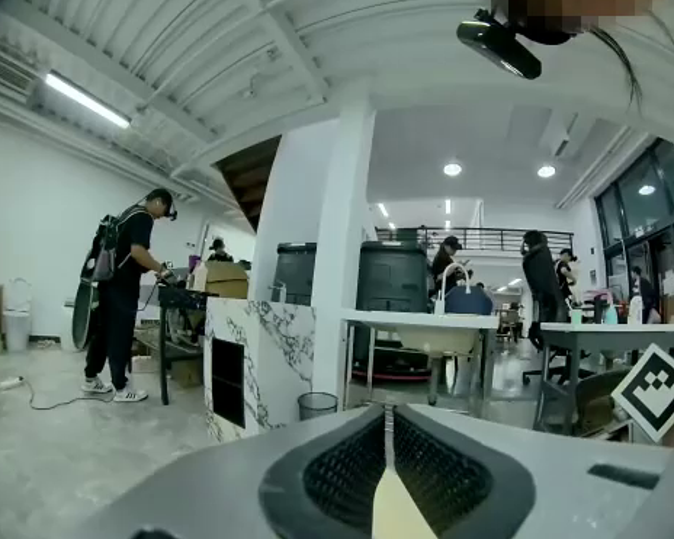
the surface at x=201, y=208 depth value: 4.2 m
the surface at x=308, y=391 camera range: 1.2 m
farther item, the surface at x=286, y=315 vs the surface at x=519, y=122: The surface at x=519, y=122
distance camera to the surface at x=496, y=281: 6.5 m
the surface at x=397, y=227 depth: 7.8 m
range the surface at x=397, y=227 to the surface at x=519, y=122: 5.1 m
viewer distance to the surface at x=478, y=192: 6.4 m
